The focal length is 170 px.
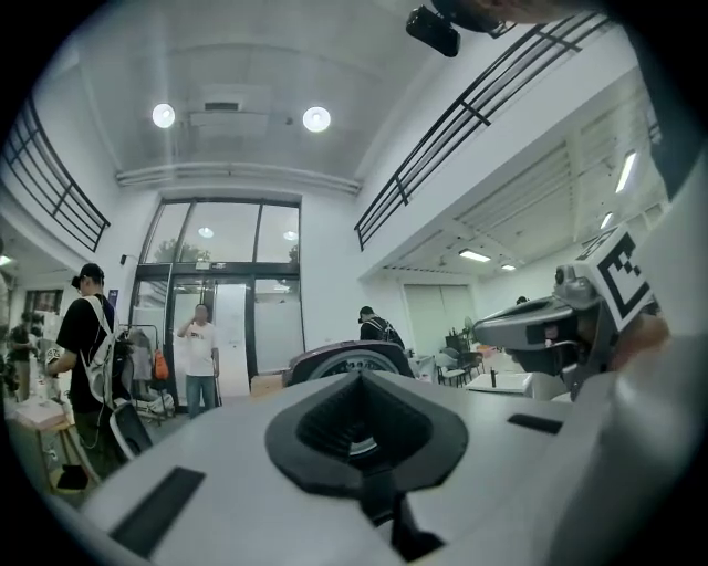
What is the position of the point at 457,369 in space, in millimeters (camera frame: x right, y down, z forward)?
(2024, 1705, 2911)

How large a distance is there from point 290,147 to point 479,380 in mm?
5230

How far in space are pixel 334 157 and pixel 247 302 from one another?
373.9 cm

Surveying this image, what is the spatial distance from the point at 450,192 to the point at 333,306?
8.557 ft

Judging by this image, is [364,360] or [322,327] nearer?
[364,360]

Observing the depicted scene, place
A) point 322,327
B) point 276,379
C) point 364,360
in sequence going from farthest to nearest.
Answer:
point 322,327, point 276,379, point 364,360

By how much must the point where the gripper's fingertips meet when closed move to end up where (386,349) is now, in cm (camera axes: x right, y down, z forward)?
(5.4, 8.5, 23.8)

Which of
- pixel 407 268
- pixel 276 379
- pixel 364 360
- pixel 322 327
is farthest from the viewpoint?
pixel 407 268

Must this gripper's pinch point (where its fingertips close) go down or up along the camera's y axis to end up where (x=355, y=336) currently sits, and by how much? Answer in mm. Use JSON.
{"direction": "down", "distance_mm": 916}

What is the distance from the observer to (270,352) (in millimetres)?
2670

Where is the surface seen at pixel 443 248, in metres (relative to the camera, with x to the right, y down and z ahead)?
(1.681, -0.762, 3.060)

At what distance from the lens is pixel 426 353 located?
12.235 feet

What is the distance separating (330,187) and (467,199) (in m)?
3.286

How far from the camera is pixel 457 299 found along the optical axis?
487.4 centimetres

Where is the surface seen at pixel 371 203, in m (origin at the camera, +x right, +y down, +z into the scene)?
(0.281, -1.792, 3.389)

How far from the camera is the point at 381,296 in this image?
363.9 cm

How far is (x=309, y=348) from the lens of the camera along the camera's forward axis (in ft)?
9.179

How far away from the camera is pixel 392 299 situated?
3747 millimetres

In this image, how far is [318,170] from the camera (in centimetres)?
361.1

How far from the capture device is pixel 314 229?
3476 millimetres

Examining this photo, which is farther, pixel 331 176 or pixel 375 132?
pixel 331 176

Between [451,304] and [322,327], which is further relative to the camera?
[451,304]

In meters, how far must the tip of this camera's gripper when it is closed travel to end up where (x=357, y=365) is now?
0.242

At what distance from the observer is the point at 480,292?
5.090 meters

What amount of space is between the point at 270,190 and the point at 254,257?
157.6 centimetres

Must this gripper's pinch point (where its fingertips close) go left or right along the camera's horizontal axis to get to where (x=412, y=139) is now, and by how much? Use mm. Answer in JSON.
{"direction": "right", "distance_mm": 894}

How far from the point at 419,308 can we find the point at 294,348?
3.039m
